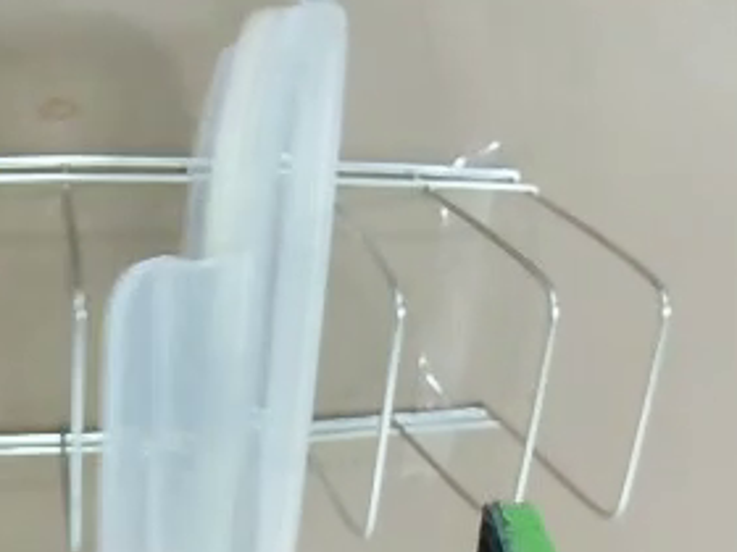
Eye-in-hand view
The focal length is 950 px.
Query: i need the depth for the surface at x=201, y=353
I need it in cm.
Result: roughly 13.2cm
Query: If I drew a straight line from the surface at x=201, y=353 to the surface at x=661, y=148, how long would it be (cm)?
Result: roughly 25.3cm
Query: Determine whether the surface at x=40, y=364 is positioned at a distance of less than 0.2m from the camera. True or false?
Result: false
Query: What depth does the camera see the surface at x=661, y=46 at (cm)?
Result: roughly 32.9cm
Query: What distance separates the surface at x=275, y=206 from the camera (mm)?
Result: roughly 138mm
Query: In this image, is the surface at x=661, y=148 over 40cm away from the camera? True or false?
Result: false
